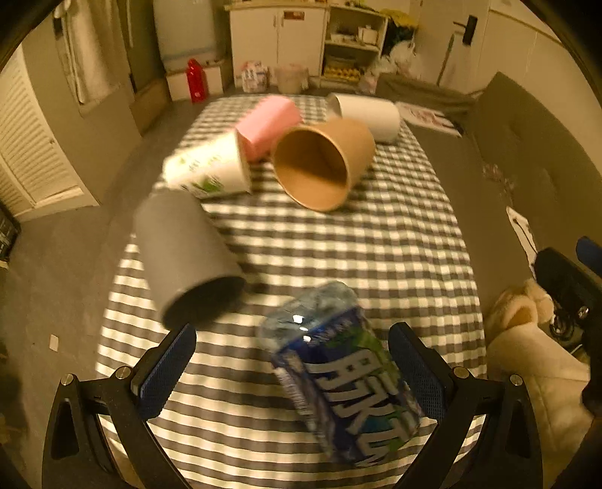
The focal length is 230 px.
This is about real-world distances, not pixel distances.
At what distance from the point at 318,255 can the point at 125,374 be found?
0.182m

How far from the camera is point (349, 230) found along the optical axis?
0.752ft

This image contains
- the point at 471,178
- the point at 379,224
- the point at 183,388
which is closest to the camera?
the point at 183,388

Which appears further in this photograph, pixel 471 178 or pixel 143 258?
pixel 471 178

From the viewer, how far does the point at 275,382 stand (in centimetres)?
15.9

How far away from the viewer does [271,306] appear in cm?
19.0

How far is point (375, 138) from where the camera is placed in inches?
11.64

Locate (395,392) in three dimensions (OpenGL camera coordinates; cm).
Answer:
(5.7, -7.4, -10.3)

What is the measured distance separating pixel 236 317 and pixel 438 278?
0.201 m

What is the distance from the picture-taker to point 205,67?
4.095 feet

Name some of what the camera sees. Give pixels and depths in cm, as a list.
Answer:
- blue-labelled plastic cup (339,376): 10.6 cm

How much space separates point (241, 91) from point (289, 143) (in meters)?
1.807

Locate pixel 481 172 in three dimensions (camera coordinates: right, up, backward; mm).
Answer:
(758, 341, -648)

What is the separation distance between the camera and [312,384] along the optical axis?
107mm

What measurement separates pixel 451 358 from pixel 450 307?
2.05 inches

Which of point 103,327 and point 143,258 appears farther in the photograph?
point 103,327

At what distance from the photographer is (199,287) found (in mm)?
184

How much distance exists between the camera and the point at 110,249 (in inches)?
30.23
